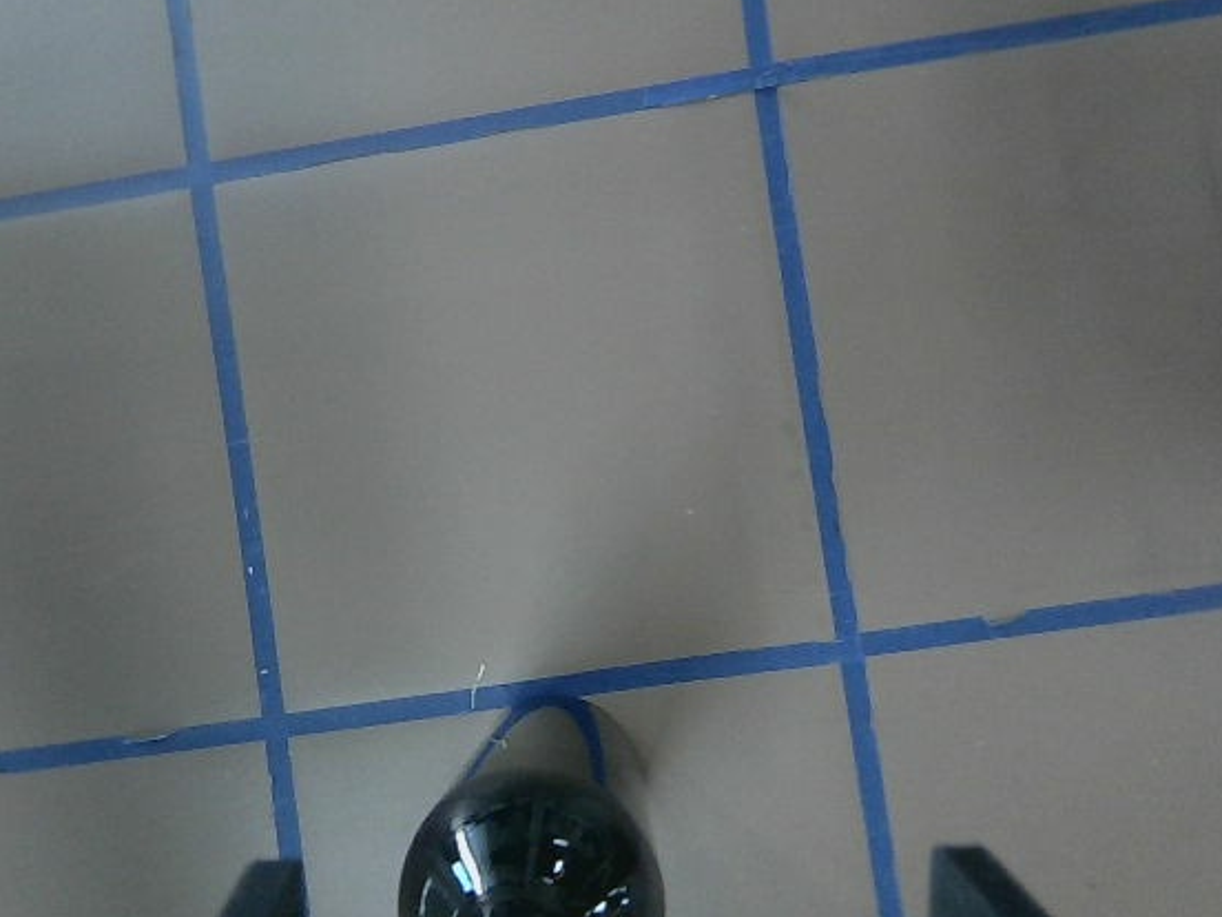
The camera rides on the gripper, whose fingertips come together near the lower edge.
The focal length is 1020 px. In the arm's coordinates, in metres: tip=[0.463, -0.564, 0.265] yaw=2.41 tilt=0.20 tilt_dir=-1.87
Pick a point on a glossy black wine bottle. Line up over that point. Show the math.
Glossy black wine bottle: pixel (532, 882)
Where the gripper would land: (622, 694)
Error right in the image ≈ -0.022 m
Error up in the image ≈ -0.029 m
Image right, in the arm's axes = (cos(yaw), sin(yaw)) = (cos(2.41), sin(2.41)) = (-0.744, 0.668)
Image up, in the arm's axes = (-sin(yaw), cos(yaw)) = (-0.668, -0.744)
Move = error right × image right + error up × image up = -0.022 × (-0.744, 0.668) + (-0.029) × (-0.668, -0.744) = (0.036, 0.007) m
Goal = tip + move = (0.463, -0.564) + (0.036, 0.007) = (0.499, -0.557) m
Distance to move = √(0.036² + 0.007²) = 0.037 m
Lined up before moving (within 0.02 m)? 0.037 ≥ 0.02, so no
